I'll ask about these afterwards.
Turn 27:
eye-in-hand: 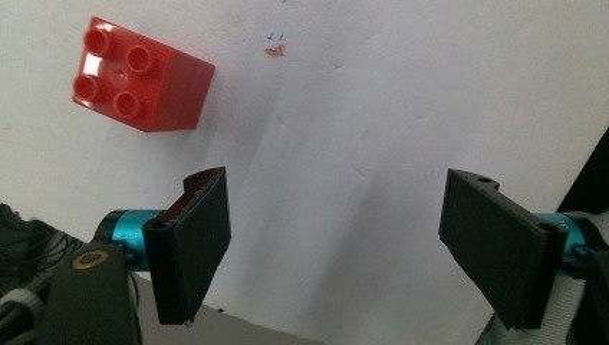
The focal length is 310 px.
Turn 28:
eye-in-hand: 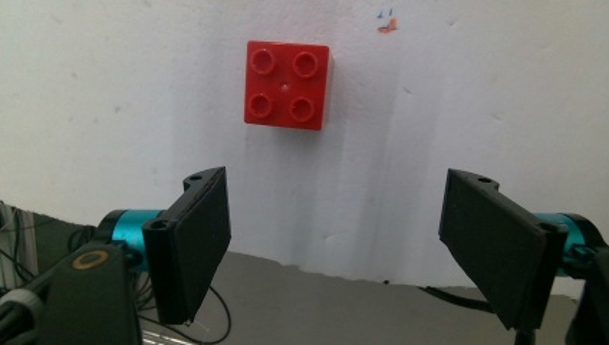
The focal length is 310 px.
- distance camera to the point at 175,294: 6.9 centimetres
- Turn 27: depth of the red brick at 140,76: 10.6 centimetres
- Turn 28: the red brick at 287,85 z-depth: 11.7 centimetres
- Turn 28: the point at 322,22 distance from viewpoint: 14.4 centimetres
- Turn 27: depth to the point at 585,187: 13.0 centimetres
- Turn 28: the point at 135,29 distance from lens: 15.8 centimetres
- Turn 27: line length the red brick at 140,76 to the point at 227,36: 4.6 centimetres
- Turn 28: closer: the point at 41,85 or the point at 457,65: the point at 457,65
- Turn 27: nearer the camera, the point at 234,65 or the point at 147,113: the point at 147,113
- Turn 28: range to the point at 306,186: 16.2 centimetres
